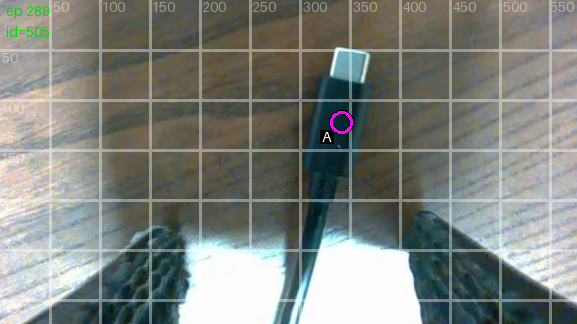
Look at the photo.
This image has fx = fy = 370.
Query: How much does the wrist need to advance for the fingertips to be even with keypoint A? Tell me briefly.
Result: Approximately 7 mm.
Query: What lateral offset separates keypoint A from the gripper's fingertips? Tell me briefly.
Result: For keypoint A: 14 mm to the right.
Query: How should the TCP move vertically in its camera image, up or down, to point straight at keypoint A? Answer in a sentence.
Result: Move the hand up.
